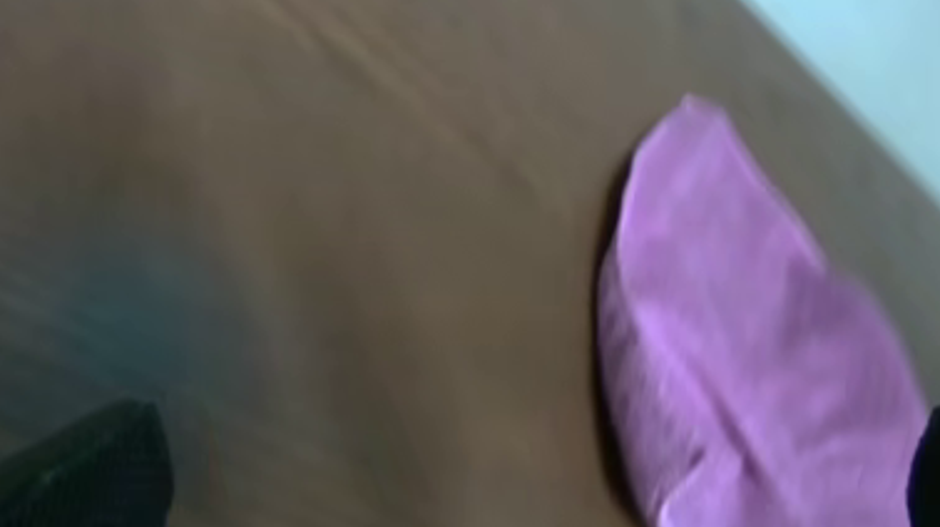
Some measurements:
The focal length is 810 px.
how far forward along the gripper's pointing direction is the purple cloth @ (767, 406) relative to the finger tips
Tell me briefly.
9.0 inches more.

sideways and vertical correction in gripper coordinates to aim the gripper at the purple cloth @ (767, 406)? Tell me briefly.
Shift 4.5 inches right and 8.2 inches down.

